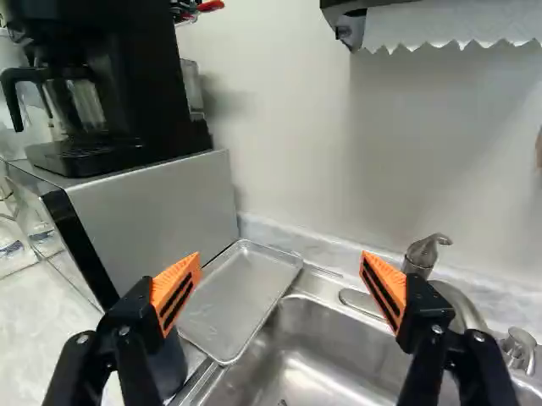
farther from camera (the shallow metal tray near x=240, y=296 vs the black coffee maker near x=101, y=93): the shallow metal tray
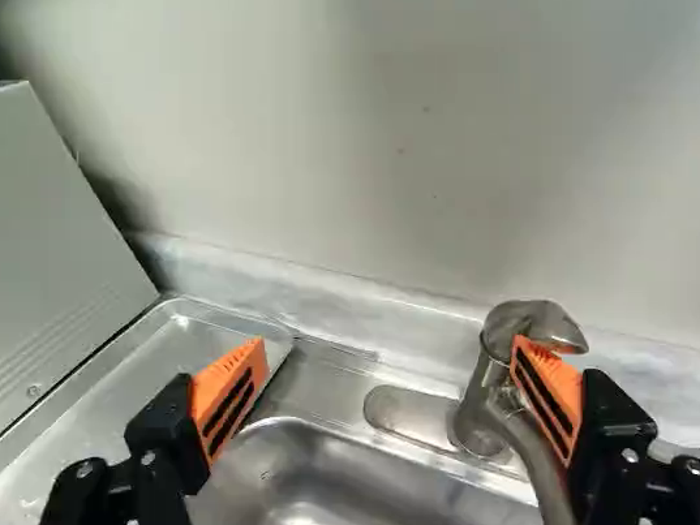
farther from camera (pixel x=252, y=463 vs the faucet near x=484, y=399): pixel x=252, y=463
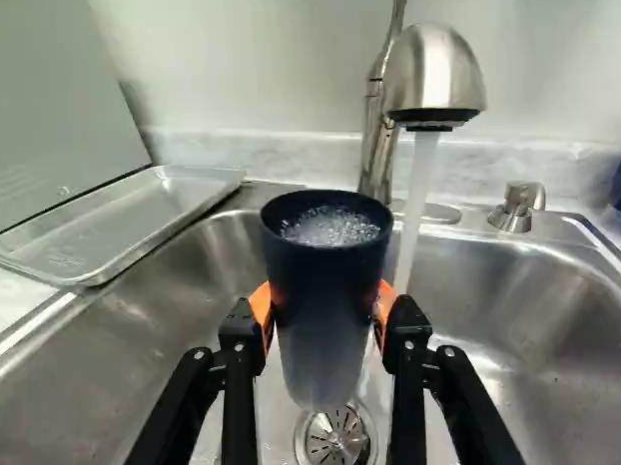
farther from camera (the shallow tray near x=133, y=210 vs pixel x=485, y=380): the shallow tray near x=133, y=210
